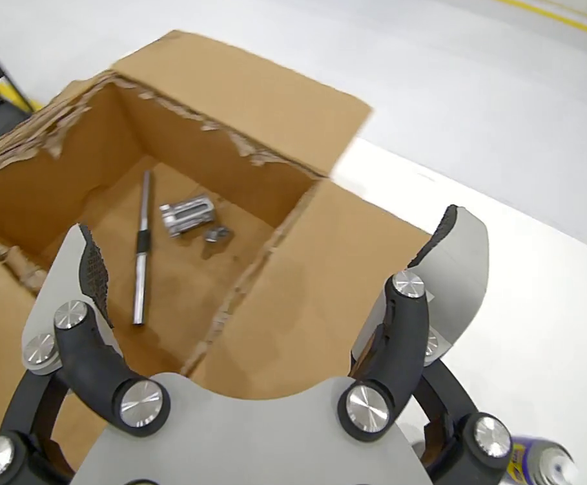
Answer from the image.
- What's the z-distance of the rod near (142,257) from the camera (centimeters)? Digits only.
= 38.6
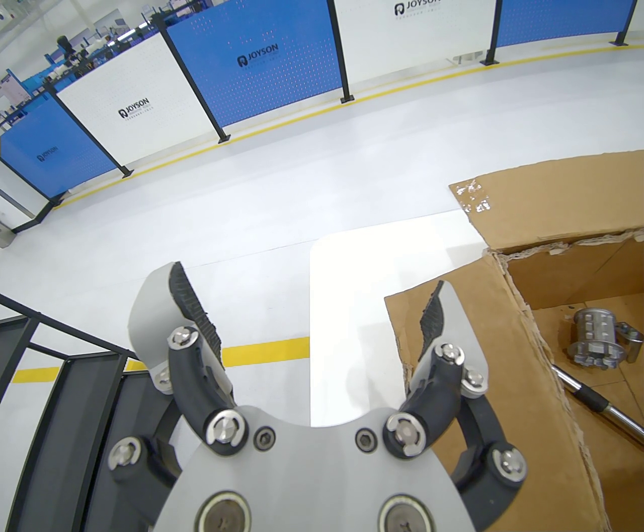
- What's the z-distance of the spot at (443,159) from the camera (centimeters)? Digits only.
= 159.4
